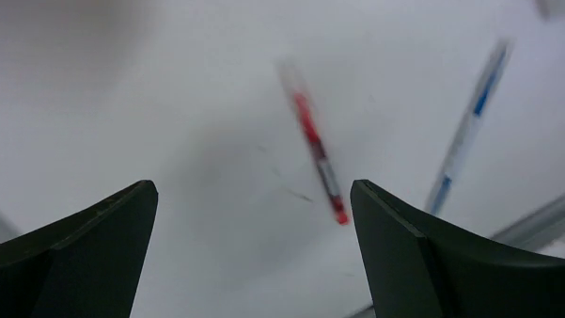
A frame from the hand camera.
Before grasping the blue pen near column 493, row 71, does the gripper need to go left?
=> no
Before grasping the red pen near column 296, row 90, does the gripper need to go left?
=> no
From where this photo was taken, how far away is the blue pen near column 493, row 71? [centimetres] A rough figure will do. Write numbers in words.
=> twenty-four centimetres
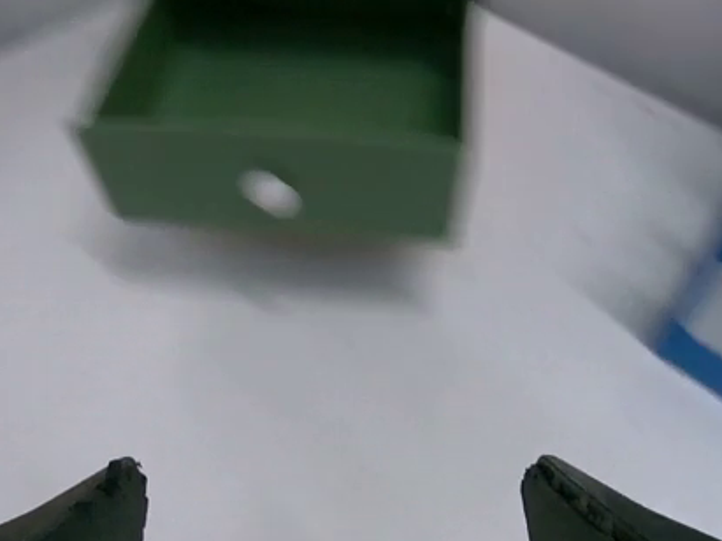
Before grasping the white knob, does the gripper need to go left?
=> yes
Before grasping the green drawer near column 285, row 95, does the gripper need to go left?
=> yes
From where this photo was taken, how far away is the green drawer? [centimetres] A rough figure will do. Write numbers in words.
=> forty centimetres
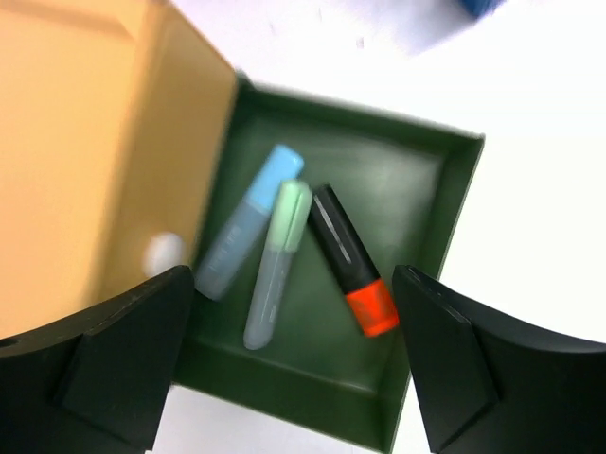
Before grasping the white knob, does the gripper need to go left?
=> yes
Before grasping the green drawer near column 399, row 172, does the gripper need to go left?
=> no
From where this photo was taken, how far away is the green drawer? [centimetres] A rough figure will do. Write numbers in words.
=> twenty-five centimetres
